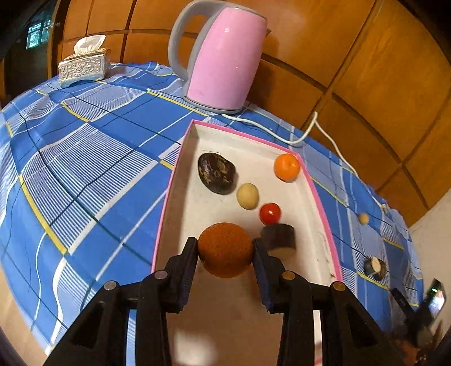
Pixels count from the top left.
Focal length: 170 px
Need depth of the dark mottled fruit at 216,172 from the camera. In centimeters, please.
approx. 18 centimeters
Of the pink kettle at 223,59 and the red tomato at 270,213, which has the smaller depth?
the red tomato
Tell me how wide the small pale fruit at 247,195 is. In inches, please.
approx. 1 inch
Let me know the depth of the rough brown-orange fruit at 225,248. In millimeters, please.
approx. 103 millimeters
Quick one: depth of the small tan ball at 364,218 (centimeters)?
approx. 29 centimeters
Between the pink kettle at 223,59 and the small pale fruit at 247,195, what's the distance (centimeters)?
approx. 25 centimeters
